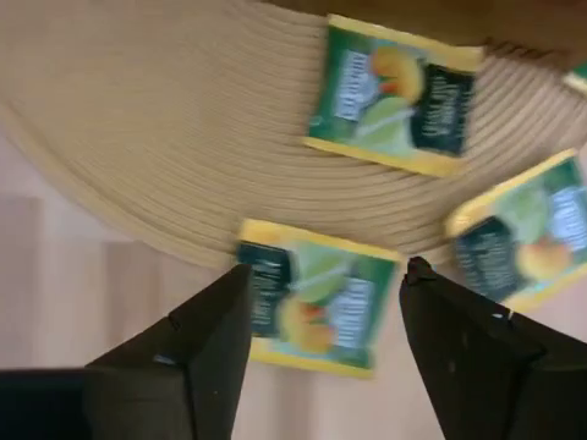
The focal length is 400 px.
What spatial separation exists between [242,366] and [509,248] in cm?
15.2

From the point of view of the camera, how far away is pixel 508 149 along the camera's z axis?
19.7 centimetres

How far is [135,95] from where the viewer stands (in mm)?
185

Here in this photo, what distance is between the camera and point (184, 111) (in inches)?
7.36

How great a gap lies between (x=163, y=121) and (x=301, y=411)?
153 mm

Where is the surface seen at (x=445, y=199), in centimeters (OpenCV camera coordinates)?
(7.5, -1.0, 19.5)

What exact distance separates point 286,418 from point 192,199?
114mm

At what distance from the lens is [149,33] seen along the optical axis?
185 millimetres

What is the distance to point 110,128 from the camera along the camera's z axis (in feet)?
0.607

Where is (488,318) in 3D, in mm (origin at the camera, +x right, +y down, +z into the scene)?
(36, 18, 72)

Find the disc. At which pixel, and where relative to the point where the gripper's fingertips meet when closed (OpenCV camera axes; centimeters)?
[129,135], offset (-8.8, -5.7, 7.6)

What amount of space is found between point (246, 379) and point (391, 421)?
75 millimetres

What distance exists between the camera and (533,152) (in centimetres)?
19.8

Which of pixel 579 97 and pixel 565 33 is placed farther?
pixel 579 97

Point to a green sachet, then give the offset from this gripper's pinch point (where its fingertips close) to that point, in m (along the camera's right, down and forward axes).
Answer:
(312, 309), offset (-0.003, 0.024, 0.074)

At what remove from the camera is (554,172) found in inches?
7.62

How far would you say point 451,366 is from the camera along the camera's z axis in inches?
3.11
